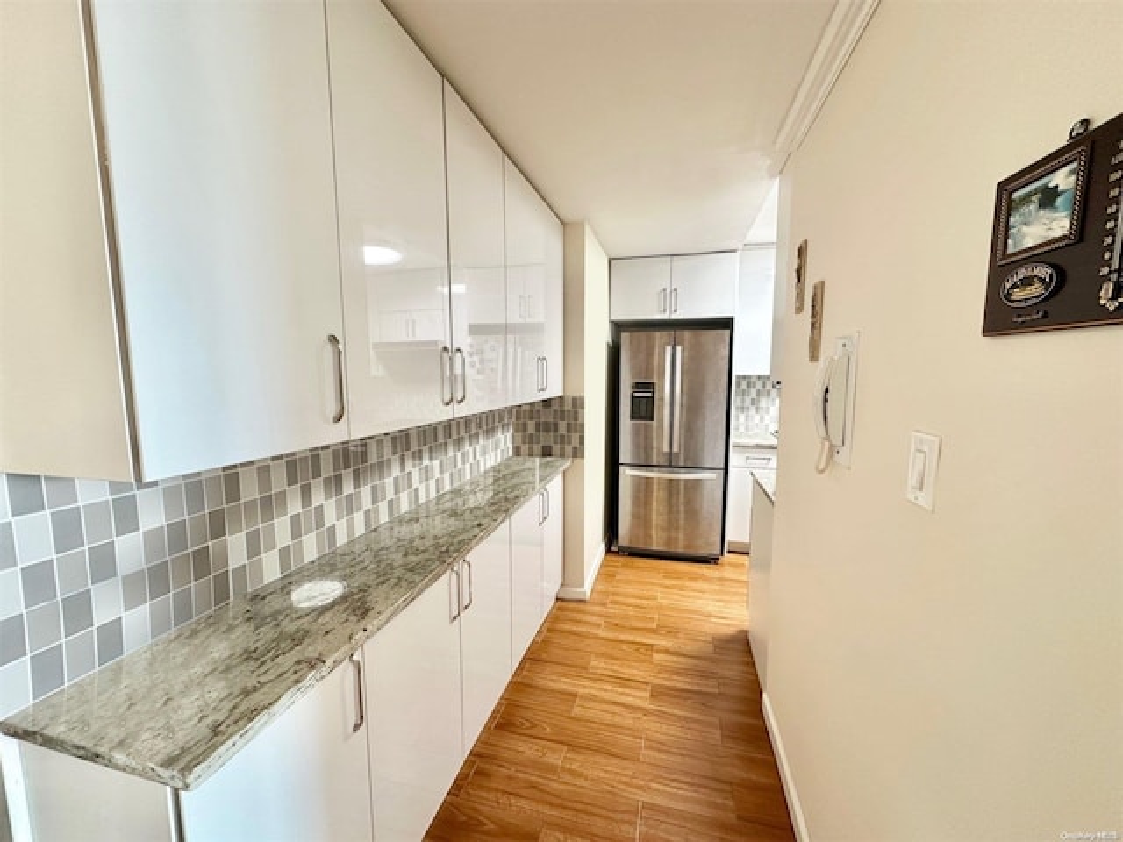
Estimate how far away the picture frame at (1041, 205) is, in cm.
53.7
